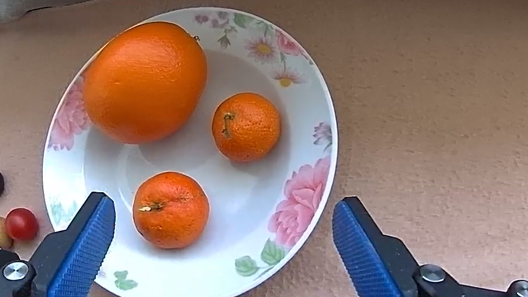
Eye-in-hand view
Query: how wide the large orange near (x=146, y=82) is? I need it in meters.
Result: I'd say 0.062 meters.
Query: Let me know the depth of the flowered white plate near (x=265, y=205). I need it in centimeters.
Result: 18.2 centimeters, roughly.
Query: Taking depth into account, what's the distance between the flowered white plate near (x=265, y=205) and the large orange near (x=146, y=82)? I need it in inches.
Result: It's about 3.5 inches.
